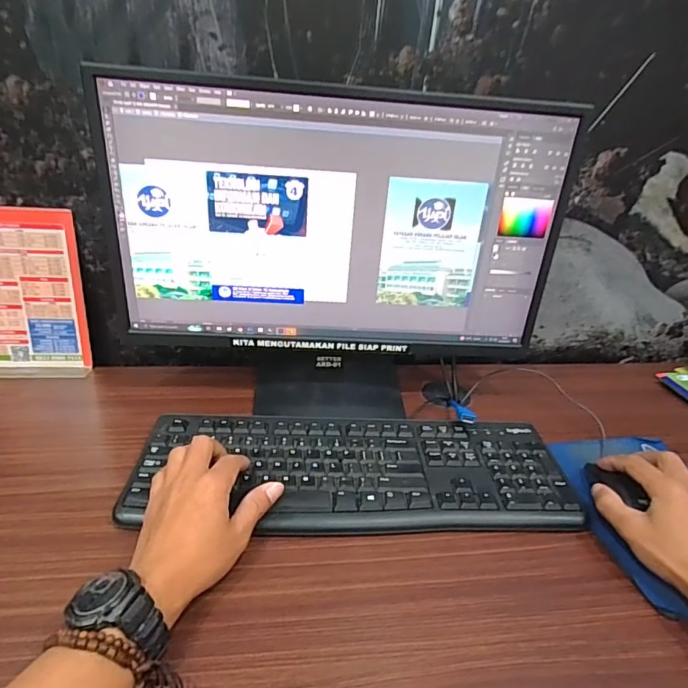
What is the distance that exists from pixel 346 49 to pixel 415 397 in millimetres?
435

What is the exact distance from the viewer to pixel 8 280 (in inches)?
23.51

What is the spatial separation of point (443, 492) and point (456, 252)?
0.265 meters

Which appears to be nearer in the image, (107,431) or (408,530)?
(408,530)

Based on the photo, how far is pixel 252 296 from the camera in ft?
1.795

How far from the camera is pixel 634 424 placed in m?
0.629

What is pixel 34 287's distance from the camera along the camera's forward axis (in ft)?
1.981

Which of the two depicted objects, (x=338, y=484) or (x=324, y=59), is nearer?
(x=338, y=484)

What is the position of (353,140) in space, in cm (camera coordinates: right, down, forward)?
(1.0, -20.8, 47.7)

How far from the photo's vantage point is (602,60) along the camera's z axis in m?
0.582

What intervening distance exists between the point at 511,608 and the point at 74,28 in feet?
2.305

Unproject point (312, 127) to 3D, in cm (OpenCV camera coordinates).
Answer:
(-3.2, -21.8, 46.9)

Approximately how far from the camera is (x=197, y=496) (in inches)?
14.57

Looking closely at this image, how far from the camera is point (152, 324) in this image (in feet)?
1.820

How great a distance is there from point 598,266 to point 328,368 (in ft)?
1.453

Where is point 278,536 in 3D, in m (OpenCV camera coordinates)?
(-0.060, 0.174, 0.427)

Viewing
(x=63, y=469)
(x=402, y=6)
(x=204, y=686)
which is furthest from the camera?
(x=402, y=6)

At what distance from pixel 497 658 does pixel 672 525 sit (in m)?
0.186

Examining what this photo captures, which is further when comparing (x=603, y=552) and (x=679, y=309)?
(x=679, y=309)

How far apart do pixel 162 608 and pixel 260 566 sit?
93mm

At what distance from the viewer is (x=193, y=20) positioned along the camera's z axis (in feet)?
1.664

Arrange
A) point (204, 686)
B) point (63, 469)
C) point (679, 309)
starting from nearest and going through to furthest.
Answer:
point (204, 686), point (63, 469), point (679, 309)

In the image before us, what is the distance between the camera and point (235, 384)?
0.640m
